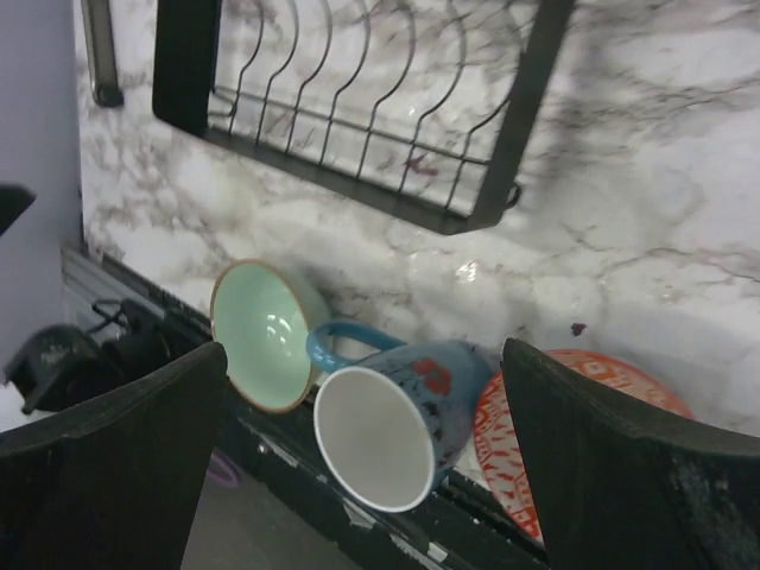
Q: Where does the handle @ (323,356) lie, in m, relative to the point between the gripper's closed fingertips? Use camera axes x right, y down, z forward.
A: [-0.030, 0.023, 0.135]
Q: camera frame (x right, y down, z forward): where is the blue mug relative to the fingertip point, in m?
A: [0.014, 0.062, 0.160]
